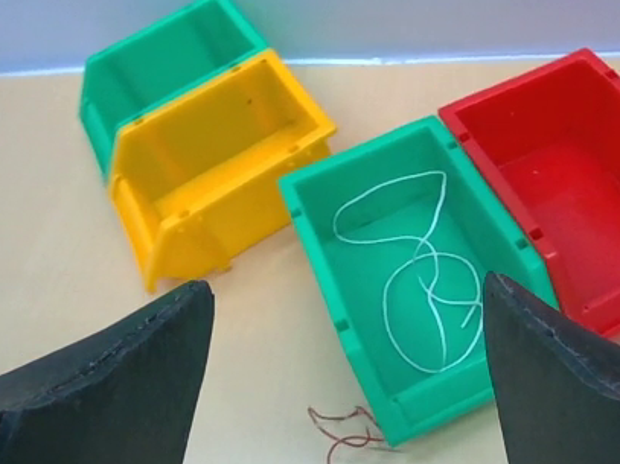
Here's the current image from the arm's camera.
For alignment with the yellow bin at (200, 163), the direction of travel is left.
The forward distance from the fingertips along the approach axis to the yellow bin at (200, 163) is 11 in.
